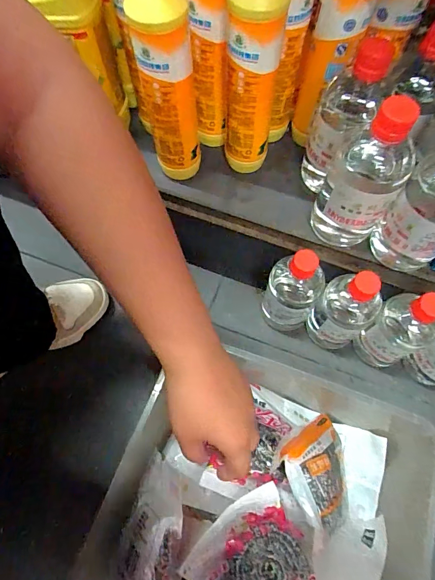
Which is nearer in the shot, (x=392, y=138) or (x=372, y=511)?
(x=392, y=138)

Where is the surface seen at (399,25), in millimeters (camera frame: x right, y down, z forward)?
(178, -258, 357)

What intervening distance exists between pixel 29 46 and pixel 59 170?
0.192ft

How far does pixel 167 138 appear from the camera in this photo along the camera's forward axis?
15.94 inches

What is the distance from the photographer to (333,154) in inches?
15.40

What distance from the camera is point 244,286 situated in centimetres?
59.6

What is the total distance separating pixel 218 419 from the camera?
11.24 inches

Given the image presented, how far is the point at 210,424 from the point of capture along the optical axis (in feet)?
0.94

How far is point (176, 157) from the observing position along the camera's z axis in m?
0.43

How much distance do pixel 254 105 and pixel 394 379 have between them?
42.0 cm

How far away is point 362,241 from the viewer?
421 mm

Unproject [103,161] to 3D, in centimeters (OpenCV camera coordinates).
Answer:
(-6.7, -7.6, 21.5)

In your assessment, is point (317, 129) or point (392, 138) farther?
point (317, 129)

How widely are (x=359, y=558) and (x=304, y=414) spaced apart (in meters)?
0.15

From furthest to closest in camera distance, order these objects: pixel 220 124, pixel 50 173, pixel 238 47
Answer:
pixel 220 124 > pixel 238 47 > pixel 50 173

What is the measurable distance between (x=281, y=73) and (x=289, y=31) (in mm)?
39

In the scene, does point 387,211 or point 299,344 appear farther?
point 299,344

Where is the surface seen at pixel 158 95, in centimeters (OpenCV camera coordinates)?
(-5.7, -18.8, 35.4)

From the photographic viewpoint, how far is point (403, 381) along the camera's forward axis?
20.96 inches

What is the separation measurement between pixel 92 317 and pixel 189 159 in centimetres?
26.2

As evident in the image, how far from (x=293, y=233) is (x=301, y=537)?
1.061 feet

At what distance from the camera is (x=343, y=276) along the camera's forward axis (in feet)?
1.56

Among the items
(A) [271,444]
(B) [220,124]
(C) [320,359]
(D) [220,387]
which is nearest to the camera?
(D) [220,387]
